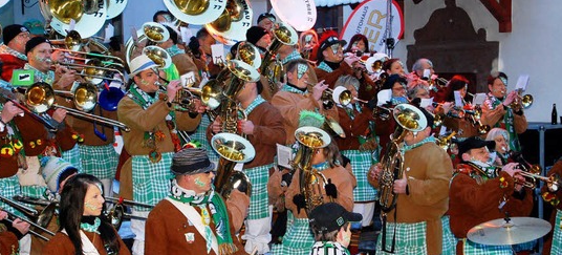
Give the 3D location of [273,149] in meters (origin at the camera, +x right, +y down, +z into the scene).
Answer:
(-0.08, 0.21, 9.37)

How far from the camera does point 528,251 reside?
9887 mm

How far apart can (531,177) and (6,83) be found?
15.2ft

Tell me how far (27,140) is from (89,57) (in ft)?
6.84

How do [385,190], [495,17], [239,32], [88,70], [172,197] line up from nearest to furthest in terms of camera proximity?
1. [172,197]
2. [385,190]
3. [88,70]
4. [239,32]
5. [495,17]

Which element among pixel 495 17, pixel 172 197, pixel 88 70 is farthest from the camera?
pixel 495 17

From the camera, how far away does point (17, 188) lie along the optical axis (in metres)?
8.30

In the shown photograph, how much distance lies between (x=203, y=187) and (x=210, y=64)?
564 cm

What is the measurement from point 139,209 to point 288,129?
1.85m

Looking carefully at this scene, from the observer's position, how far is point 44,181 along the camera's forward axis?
840 cm

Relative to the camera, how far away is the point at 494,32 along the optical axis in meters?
16.3

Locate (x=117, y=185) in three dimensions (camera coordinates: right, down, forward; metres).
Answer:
(-1.94, 0.69, 11.44)

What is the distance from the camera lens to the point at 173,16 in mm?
11906

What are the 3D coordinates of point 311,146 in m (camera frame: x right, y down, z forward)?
(0.25, 0.15, 7.78)

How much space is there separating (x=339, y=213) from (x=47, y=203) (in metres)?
3.14

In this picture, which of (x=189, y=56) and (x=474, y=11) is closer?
(x=189, y=56)

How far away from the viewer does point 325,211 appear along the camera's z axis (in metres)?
5.27

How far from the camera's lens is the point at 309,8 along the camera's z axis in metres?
12.3

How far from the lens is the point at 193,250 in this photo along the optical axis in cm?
609

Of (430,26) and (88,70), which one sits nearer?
(88,70)

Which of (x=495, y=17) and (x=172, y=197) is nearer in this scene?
(x=172, y=197)

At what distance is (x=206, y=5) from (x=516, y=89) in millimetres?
3873

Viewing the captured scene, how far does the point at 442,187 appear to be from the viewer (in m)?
7.93
